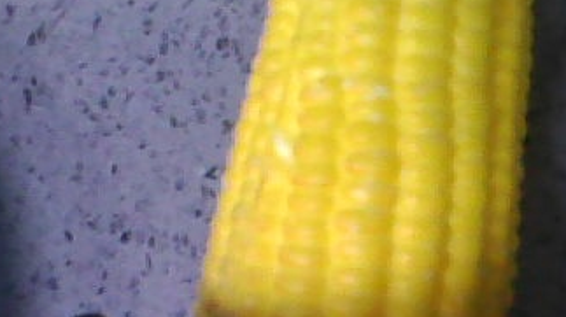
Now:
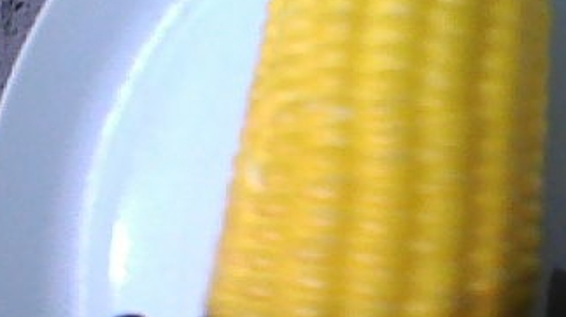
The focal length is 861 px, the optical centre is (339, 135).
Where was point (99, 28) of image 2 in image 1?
out of view
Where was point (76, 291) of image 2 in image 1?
out of view
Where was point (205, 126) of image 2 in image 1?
out of view
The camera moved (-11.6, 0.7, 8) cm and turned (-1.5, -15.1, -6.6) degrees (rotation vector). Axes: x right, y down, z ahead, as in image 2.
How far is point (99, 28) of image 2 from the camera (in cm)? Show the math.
Match in image 1: out of view, so can't triangulate
Estimated depth: about 18.2 cm
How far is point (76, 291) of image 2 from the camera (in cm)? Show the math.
Match in image 1: out of view, so can't triangulate
Estimated depth: about 18.3 cm
